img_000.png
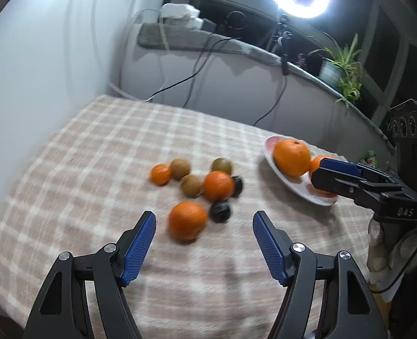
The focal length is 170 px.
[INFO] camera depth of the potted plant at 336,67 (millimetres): 443
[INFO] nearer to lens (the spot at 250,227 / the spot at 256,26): spot at 250,227
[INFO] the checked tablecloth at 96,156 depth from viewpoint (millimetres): 207
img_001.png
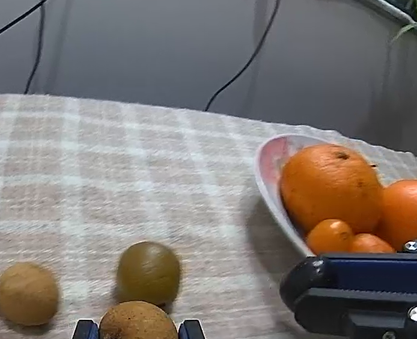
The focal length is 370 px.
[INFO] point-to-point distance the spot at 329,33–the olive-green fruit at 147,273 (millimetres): 499
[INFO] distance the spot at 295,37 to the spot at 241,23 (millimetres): 89
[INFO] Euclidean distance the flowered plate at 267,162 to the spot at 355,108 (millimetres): 457
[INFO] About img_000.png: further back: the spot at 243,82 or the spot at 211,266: spot at 243,82
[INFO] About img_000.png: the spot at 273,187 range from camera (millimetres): 266
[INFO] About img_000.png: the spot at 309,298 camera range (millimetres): 40
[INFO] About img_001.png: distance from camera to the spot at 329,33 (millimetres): 522
